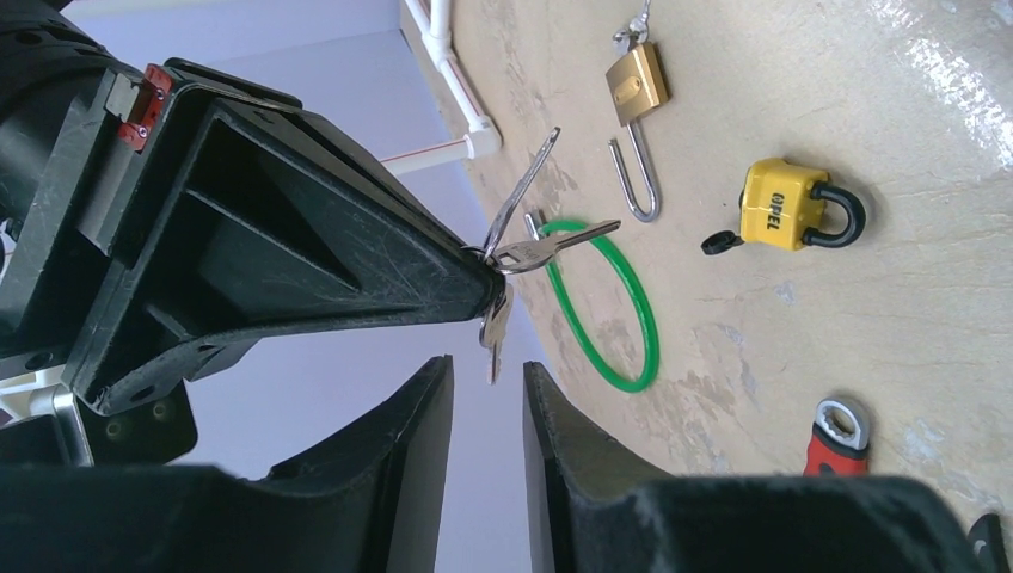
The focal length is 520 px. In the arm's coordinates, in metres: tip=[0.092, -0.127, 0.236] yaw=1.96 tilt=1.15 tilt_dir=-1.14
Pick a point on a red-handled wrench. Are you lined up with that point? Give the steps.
Red-handled wrench: at (839, 444)
Going straight down, the gripper lands at: (996, 176)
Offset right in the picture ~ 0.041 m (as if seen from straight overhead; perspective puts the point's pixel left of the landing spot)
Offset up in the picture ~ -0.172 m
Picture right, in the arm's axes = (cos(yaw), sin(yaw)) = (cos(1.96), sin(1.96)) = (-0.379, 0.925)
Picture up, in the arm's axes = (-sin(yaw), cos(yaw)) = (-0.925, -0.379)
Move = offset right * picture right + offset up * picture up = 0.041 * (-0.379, 0.925) + (-0.172) * (-0.925, -0.379) = (0.144, 0.103) m
Target = tip + move = (0.092, -0.127) + (0.144, 0.103) = (0.236, -0.024) m
Distance to move = sqrt(0.144**2 + 0.103**2) = 0.177 m
Lined up (within 0.02 m)? 0.177 >= 0.02, so no
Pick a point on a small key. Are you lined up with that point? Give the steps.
Small key: at (533, 253)
Going straight down, the gripper lands at: (996, 176)
Offset right in the picture ~ -0.017 m
Offset up in the picture ~ 0.025 m (as if seen from straight overhead; perspective puts the point's pixel below the landing spot)
Picture right, in the arm's axes = (cos(yaw), sin(yaw)) = (cos(1.96), sin(1.96)) = (-0.379, 0.925)
Picture up, in the arm's axes = (-sin(yaw), cos(yaw)) = (-0.925, -0.379)
Move = offset right * picture right + offset up * picture up = -0.017 * (-0.379, 0.925) + 0.025 * (-0.925, -0.379) = (-0.017, -0.025) m
Target = tip + move = (0.092, -0.127) + (-0.017, -0.025) = (0.075, -0.152) m
Distance to move = sqrt((-0.017)**2 + (-0.025)**2) = 0.030 m
Lined up (within 0.02 m)? 0.030 >= 0.02, so no
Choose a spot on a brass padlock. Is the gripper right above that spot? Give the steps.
Brass padlock: at (634, 76)
Going straight down, the gripper lands at: (996, 176)
Offset right in the picture ~ -0.220 m
Offset up in the picture ~ -0.059 m (as if seen from straight overhead; perspective puts the point's pixel above the landing spot)
Picture right, in the arm's axes = (cos(yaw), sin(yaw)) = (cos(1.96), sin(1.96)) = (-0.379, 0.925)
Picture up, in the arm's axes = (-sin(yaw), cos(yaw)) = (-0.925, -0.379)
Move = offset right * picture right + offset up * picture up = -0.220 * (-0.379, 0.925) + (-0.059) * (-0.925, -0.379) = (0.138, -0.181) m
Target = tip + move = (0.092, -0.127) + (0.138, -0.181) = (0.230, -0.308) m
Distance to move = sqrt(0.138**2 + (-0.181)**2) = 0.228 m
Lined up (within 0.02 m)? 0.228 >= 0.02, so no
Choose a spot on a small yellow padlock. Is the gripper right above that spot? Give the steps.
Small yellow padlock: at (790, 190)
Going straight down, the gripper lands at: (996, 176)
Offset right in the picture ~ -0.063 m
Offset up in the picture ~ -0.046 m
Picture right, in the arm's axes = (cos(yaw), sin(yaw)) = (cos(1.96), sin(1.96)) = (-0.379, 0.925)
Picture up, in the arm's axes = (-sin(yaw), cos(yaw)) = (-0.925, -0.379)
Move = offset right * picture right + offset up * picture up = -0.063 * (-0.379, 0.925) + (-0.046) * (-0.925, -0.379) = (0.066, -0.041) m
Target = tip + move = (0.092, -0.127) + (0.066, -0.041) = (0.158, -0.168) m
Distance to move = sqrt(0.066**2 + (-0.041)**2) = 0.078 m
Lined up (within 0.02 m)? 0.078 >= 0.02, so no
